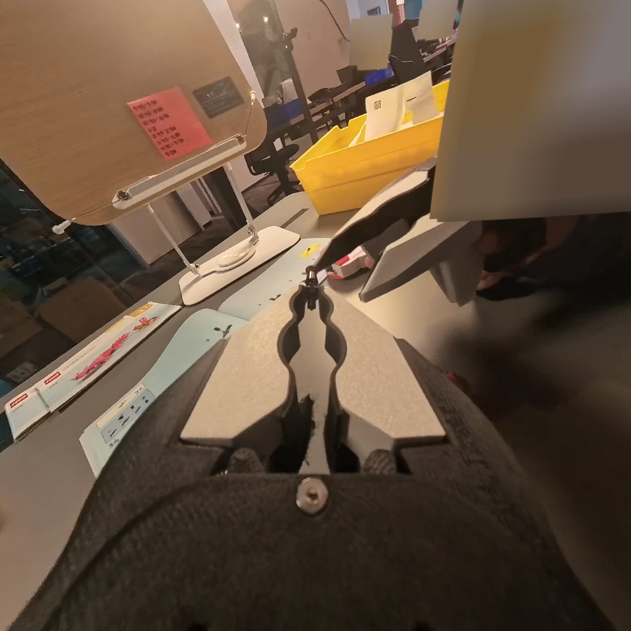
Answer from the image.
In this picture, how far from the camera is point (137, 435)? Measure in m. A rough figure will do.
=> Point (137, 435) sits about 0.06 meters away.
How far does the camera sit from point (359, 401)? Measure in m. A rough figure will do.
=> 0.07 meters.
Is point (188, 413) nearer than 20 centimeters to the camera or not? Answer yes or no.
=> Yes.
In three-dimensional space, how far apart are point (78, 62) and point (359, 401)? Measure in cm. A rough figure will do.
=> That's roughly 52 centimeters.
